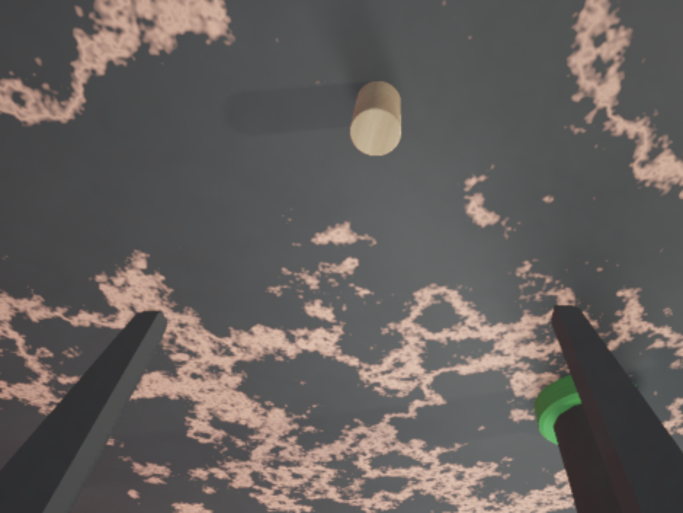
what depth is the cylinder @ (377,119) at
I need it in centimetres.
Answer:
around 20.6 cm
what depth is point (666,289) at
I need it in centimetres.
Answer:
around 30.1 cm
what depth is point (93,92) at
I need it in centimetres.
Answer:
around 25.7 cm
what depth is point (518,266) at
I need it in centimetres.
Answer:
around 30.2 cm
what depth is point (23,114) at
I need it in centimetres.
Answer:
around 27.1 cm
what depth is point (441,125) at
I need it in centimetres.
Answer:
around 24.5 cm
